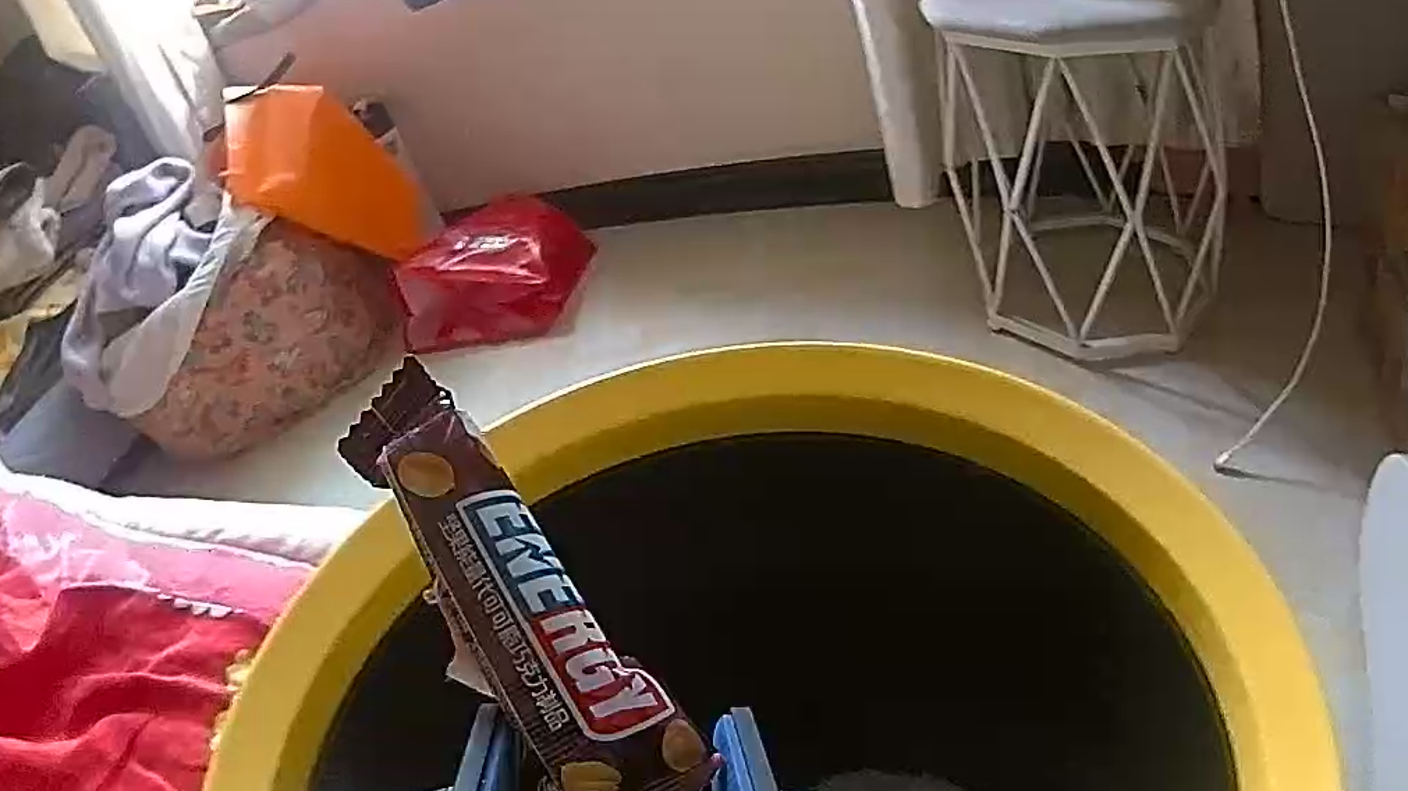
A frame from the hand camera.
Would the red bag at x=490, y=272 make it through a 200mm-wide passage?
no
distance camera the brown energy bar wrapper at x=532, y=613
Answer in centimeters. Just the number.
11.7
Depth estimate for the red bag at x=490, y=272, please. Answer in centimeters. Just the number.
142.2
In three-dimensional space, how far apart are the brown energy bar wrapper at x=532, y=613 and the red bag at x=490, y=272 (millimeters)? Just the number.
1394
